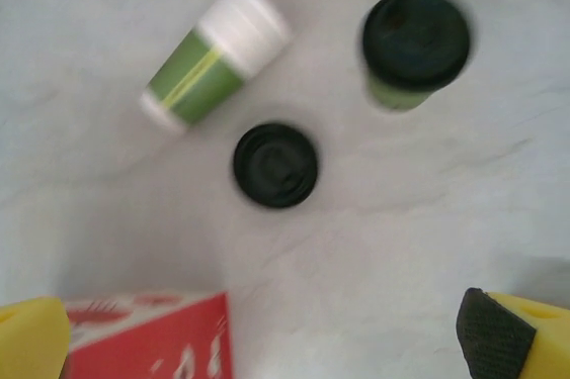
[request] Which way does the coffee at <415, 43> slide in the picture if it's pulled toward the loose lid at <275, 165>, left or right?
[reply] left
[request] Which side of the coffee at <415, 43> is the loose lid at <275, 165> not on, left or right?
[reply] right
